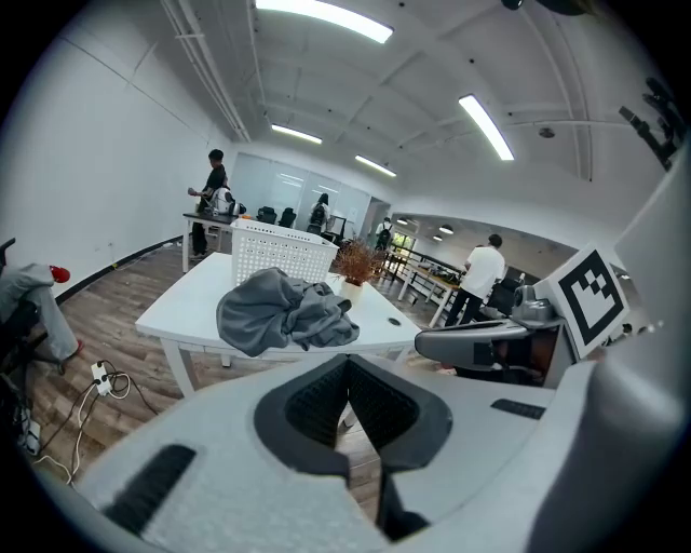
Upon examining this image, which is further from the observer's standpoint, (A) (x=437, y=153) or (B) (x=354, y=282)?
(A) (x=437, y=153)

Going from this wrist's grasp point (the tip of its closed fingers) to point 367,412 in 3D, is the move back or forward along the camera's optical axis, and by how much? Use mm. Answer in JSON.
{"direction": "back", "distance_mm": 29}

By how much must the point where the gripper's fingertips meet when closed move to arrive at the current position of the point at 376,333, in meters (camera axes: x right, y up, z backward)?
(0.092, -0.133, -0.407)

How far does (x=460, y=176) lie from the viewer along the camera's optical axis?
10.830 feet

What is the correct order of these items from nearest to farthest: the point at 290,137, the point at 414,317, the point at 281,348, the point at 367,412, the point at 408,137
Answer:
the point at 367,412
the point at 281,348
the point at 414,317
the point at 408,137
the point at 290,137

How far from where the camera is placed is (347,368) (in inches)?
3.79

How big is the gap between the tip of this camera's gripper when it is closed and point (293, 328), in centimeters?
28.3

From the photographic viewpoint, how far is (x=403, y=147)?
367.1 cm

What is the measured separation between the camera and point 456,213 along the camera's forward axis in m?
3.607

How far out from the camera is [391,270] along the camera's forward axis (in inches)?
196.56

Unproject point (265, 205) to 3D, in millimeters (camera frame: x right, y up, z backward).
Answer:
(-2400, 2112, -4329)

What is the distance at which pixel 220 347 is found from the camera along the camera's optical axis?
0.285m

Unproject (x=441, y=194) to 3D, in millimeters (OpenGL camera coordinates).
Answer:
(2693, 2322, -3954)

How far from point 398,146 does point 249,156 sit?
4.212 m

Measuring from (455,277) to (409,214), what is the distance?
11.002 ft

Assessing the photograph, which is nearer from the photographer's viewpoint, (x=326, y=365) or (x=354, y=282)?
(x=326, y=365)

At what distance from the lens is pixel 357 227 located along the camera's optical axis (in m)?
5.540

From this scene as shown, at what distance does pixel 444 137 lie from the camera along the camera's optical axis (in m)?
2.562

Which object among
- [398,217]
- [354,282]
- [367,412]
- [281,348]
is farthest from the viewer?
[398,217]

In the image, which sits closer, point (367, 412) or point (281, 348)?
point (367, 412)

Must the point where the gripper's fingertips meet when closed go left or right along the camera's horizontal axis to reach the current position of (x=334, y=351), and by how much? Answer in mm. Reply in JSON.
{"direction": "left", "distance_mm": 38}

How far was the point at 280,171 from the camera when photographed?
413.4 centimetres

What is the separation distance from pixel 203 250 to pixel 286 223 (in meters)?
2.661

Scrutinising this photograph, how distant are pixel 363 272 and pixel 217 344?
502mm

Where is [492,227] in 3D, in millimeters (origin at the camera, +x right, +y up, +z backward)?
(3367, 1135, -2906)

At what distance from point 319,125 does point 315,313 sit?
17.539 ft

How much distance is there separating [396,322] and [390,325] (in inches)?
2.10
